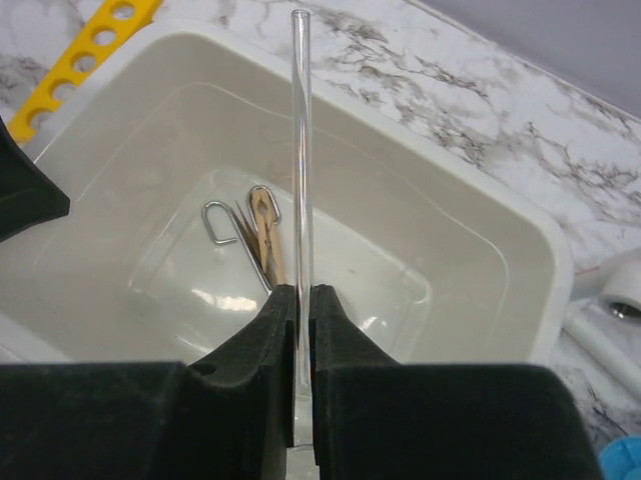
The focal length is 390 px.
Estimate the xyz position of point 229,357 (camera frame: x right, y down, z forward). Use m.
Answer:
(-0.019, 0.024, 0.080)

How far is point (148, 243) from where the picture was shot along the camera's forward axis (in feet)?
1.313

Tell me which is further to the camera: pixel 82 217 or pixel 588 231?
pixel 588 231

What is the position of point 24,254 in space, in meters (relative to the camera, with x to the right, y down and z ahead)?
(-0.192, 0.008, 0.249)

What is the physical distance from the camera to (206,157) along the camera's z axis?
0.419 meters

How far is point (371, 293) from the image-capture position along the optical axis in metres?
0.410

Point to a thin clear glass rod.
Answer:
(300, 151)

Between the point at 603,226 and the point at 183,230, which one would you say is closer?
the point at 183,230

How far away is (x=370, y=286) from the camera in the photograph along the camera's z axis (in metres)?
0.412

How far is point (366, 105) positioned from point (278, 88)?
6.1cm

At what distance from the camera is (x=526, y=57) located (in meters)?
0.509

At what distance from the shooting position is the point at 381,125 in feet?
0.843

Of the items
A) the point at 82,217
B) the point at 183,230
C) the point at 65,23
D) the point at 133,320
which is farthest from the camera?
the point at 65,23

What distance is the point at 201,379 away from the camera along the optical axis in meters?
0.037

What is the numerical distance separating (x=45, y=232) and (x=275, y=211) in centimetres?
20.7

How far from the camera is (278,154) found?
1.165ft

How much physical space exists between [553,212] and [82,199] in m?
0.478

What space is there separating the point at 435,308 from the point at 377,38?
0.341m
